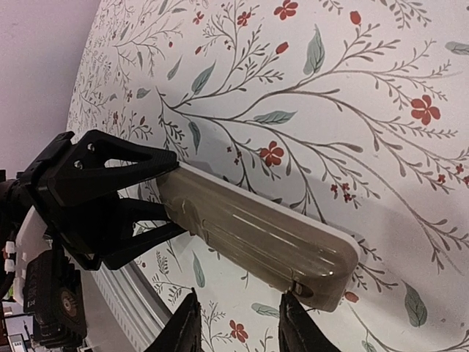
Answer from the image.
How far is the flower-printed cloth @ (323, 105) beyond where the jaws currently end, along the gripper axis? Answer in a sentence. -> The flower-printed cloth is 65 millimeters ahead.
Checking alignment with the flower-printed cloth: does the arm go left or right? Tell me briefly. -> Right, that's it.
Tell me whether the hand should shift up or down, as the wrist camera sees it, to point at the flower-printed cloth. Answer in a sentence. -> I'd say up.
